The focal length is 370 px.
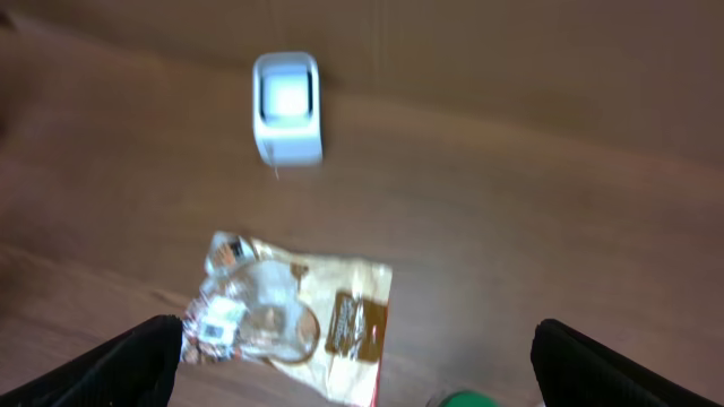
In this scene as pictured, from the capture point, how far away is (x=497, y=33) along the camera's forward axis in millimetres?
437

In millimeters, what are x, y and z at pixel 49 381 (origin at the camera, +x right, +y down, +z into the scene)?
(-52, 30, 61)

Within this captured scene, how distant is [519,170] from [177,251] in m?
0.479

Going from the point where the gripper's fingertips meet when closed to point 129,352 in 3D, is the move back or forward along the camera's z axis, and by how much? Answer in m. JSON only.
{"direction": "back", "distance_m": 0.020}

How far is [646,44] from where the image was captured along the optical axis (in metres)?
0.396

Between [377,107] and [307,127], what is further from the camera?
[377,107]

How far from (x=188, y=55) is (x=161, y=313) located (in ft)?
1.455

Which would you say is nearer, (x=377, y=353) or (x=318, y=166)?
(x=377, y=353)

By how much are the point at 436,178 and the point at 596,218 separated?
21.4cm

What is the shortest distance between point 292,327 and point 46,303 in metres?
0.320

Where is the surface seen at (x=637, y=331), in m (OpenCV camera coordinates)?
(0.319, 0.149, 0.415)

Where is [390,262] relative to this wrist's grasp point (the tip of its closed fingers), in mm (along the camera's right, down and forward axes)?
(40, 42, 367)

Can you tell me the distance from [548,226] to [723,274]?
20.5 centimetres

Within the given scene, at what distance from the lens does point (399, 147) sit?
0.537 m

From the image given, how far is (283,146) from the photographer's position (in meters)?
0.497

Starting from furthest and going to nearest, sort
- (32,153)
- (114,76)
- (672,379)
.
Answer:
1. (114,76)
2. (32,153)
3. (672,379)

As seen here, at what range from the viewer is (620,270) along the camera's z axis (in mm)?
447

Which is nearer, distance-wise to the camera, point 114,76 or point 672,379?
point 672,379

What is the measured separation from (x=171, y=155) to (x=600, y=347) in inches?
23.08

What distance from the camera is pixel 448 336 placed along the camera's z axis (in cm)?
42.2

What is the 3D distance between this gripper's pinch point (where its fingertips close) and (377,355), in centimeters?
34.2

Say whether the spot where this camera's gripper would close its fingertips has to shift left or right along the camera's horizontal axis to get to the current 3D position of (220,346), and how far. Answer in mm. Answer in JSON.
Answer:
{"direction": "left", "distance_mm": 152}

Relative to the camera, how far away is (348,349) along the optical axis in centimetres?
40.7

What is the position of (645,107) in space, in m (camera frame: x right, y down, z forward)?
(0.368, -0.121, 0.467)

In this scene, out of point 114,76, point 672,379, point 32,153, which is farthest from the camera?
point 114,76

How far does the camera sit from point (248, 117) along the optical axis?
0.574m

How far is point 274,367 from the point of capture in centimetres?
41.4
